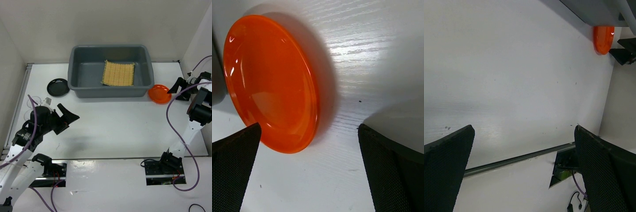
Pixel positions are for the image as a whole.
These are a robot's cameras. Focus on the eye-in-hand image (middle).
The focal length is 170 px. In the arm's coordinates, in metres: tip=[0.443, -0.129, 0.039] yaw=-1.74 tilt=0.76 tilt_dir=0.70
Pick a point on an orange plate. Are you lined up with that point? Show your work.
Orange plate: pixel (269, 82)
Spot straight below the gripper: (318, 120)
Error right in the picture ≈ -0.070 m
Error up in the picture ≈ 0.024 m
Picture right, in the arm's axes = (cos(yaw), sin(yaw)) = (cos(-1.74), sin(-1.74)) = (-0.168, -0.986)
Picture up, in the arm's axes = (-sin(yaw), cos(yaw)) = (0.986, -0.168)
Move = error right × picture right + error up × picture up = -0.070 × (-0.168, -0.986) + 0.024 × (0.986, -0.168) = (0.035, 0.065) m
Target = tip + move = (0.443, -0.129) + (0.035, 0.065) = (0.478, -0.064) m
Length of the move = √(0.035² + 0.065²) = 0.074 m
Lined up (within 0.02 m)? 0.074 ≥ 0.02, so no
